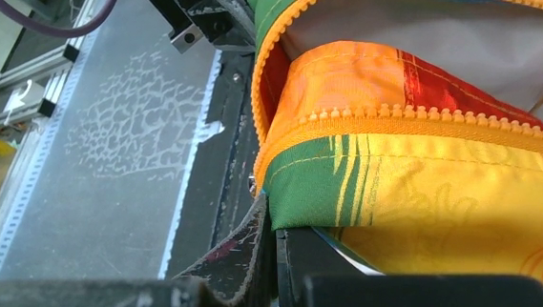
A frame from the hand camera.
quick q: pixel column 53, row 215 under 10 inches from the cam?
no

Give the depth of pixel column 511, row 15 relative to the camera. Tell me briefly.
6.7 inches.

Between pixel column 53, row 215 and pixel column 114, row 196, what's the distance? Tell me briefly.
Close to 5.1 inches.

